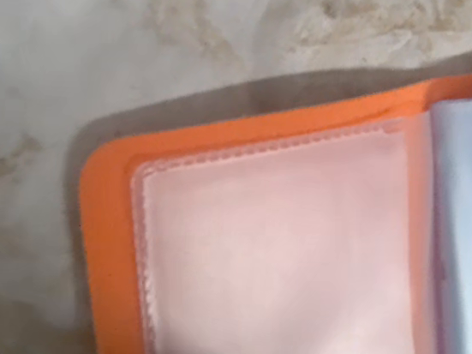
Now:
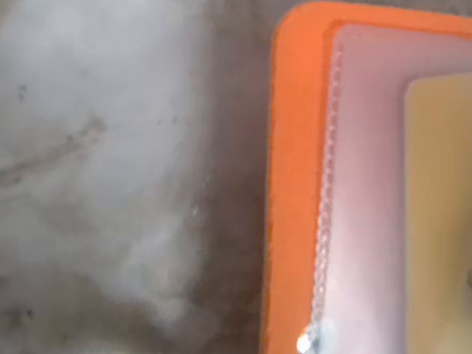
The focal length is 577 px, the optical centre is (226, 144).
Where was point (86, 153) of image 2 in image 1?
[20, 175]
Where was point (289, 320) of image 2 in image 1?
moved
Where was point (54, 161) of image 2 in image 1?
out of view
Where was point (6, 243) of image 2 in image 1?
out of view
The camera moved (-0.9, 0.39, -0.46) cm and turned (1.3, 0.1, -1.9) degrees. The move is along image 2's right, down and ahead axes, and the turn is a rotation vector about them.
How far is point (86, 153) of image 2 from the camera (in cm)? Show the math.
Same point in image 1: (20, 175)
Lens distortion: small
Without the rotation = (20, 175) rotated by (-1.3, -0.1, 1.9) degrees = (17, 181)
Disparity in x = 17 − 86 = -69 px
Pixels from centre = 17 − 226 = -209 px
Depth = (focal length × move right − pixels from centre × move ahead) / disparity = (577 × (-0.9) − (-209) × (-0.46)) / (-69) = (-519.3 − 96.14) / (-69) = -615.44 / (-69) = 8.9 cm
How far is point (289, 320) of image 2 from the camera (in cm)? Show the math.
Same point in image 1: it moved, so can't triangulate
Estimated depth ≈ 9.3 cm
